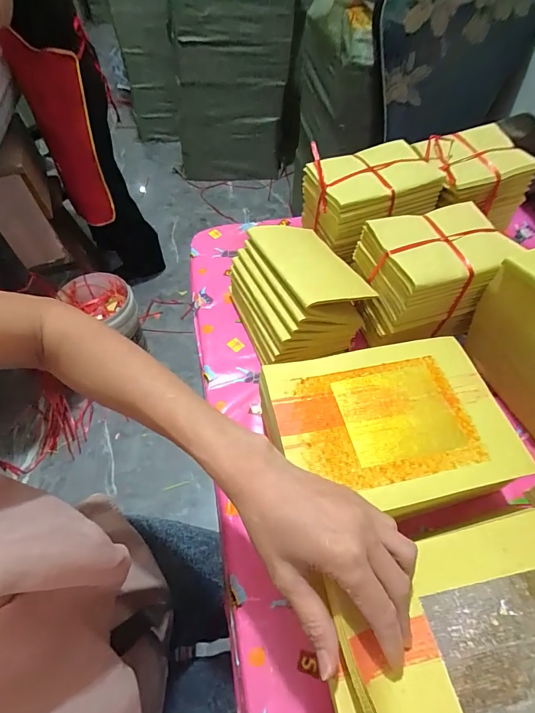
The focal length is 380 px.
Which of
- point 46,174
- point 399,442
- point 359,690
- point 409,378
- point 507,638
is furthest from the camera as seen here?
point 46,174

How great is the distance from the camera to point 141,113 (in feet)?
6.86

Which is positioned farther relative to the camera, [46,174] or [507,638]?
[46,174]

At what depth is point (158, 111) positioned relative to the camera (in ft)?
6.50

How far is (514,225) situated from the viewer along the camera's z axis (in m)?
0.67

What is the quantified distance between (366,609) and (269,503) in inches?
3.20

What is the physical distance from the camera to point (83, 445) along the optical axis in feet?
4.03

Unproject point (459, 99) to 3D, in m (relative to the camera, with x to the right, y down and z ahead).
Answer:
(0.531, -0.711, 1.040)

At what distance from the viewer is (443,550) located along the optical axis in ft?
0.97

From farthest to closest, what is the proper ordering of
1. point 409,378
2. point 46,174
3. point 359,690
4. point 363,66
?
1. point 46,174
2. point 363,66
3. point 409,378
4. point 359,690

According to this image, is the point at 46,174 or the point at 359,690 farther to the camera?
the point at 46,174

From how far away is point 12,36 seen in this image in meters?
0.94

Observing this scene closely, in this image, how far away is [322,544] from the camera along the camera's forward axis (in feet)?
0.75

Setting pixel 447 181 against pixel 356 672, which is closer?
pixel 356 672

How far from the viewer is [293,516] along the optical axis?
0.782 feet

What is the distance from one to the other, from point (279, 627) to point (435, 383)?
0.904 feet

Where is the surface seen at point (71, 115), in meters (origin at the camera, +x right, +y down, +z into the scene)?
(-0.600, -0.738, 1.151)

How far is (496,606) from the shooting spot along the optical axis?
265mm

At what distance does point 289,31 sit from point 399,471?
1.74m

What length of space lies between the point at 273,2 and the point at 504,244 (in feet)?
5.26

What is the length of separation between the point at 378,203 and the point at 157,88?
1.90 meters

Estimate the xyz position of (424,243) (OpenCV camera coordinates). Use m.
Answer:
(0.183, -0.131, 0.438)

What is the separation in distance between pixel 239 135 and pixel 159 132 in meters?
0.52
